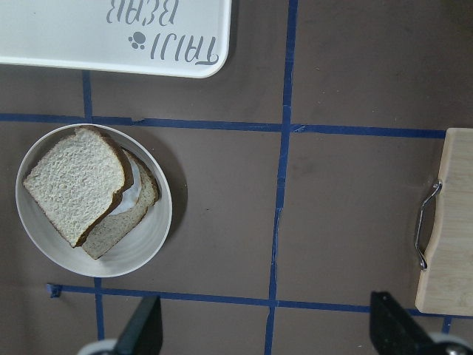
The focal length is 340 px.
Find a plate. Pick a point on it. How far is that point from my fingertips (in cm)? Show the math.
Where the fingertips would meet: at (263, 303), depth ≈ 16.0 cm
Plate: at (142, 243), depth ≈ 45.2 cm
Forward = object depth - fingertip depth = 45.2 - 16.0 = 29.2 cm
Right of the fingertips ≈ -14.1 cm
Down from the fingertips ≈ 3.0 cm
Straight-line distance = √(forward² + right² + down²) = √(29.2² + (-14.1)² + 3.0²) = 32.6 cm
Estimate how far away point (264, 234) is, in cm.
44.9
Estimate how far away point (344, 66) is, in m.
0.396
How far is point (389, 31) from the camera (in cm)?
38.4
